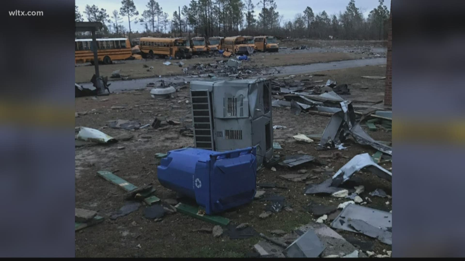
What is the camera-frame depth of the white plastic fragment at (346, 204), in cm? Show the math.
Edge pixels: (337, 208), (353, 201)
Real size across the view ≈ 23.9 cm
Size in the image = √((353 - 337)² + (208 - 201)²) = 17 px
Focal length ≈ 360 px
Distance from the camera = focal length · real size / size in the image = 360 · 23.9 / 17 = 506.1 cm
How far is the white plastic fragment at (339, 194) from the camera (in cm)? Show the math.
Edge pixels: (331, 194), (348, 193)
Real size across the view ≈ 24.4 cm
Size in the image = √((348 - 331)² + (194 - 193)²) = 17 px
Distance from the camera = focal length · real size / size in the image = 360 · 24.4 / 17 = 516.7 cm
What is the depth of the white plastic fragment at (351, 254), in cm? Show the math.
Edge pixels: (340, 257), (358, 257)
Real size across the view ≈ 17.4 cm
Size in the image = 358 - 340 = 18 px
Distance from the camera = focal length · real size / size in the image = 360 · 17.4 / 18 = 348.0 cm
